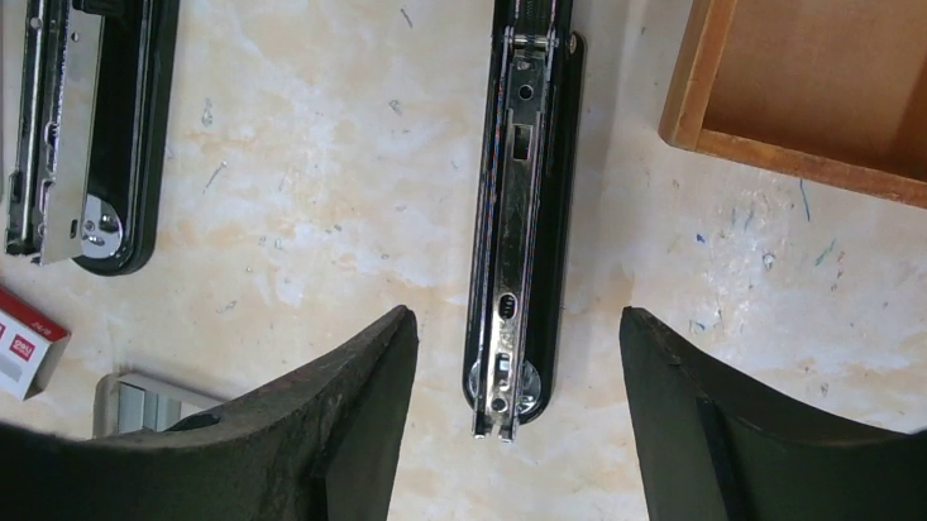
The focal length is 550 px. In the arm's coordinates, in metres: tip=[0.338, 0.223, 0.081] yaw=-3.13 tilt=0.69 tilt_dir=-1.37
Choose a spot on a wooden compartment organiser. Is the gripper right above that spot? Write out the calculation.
Wooden compartment organiser: pixel (873, 72)
Going straight down, the gripper lands at: (543, 274)
Error right in the picture ≈ 0.106 m
Error up in the picture ≈ 0.070 m
Picture right, in the arm's axes = (cos(yaw), sin(yaw)) = (cos(-3.13), sin(-3.13)) = (-1.000, -0.012)
Picture up, in the arm's axes = (-sin(yaw), cos(yaw)) = (0.012, -1.000)
Move = error right * picture right + error up * picture up = 0.106 * (-1.000, -0.012) + 0.070 * (0.012, -1.000) = (-0.105, -0.071) m
Target = tip + move = (0.338, 0.223) + (-0.105, -0.071) = (0.233, 0.152) m
Length of the move = sqrt((-0.105)^2 + (-0.071)^2) = 0.127 m
Lined up (within 0.02 m)? 0.127 >= 0.02, so no
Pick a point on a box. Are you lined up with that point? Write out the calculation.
Box: pixel (32, 335)
Going straight down, the gripper lands at: (543, 274)
Error right in the picture ≈ -0.230 m
Error up in the picture ≈ -0.041 m
Picture right, in the arm's axes = (cos(yaw), sin(yaw)) = (cos(-3.13), sin(-3.13)) = (-1.000, -0.012)
Picture up, in the arm's axes = (-sin(yaw), cos(yaw)) = (0.012, -1.000)
Move = error right * picture right + error up * picture up = -0.230 * (-1.000, -0.012) + (-0.041) * (0.012, -1.000) = (0.230, 0.044) m
Target = tip + move = (0.338, 0.223) + (0.230, 0.044) = (0.568, 0.267) m
Length of the move = sqrt(0.230^2 + 0.044^2) = 0.234 m
Lined up (within 0.02 m)? 0.234 >= 0.02, so no
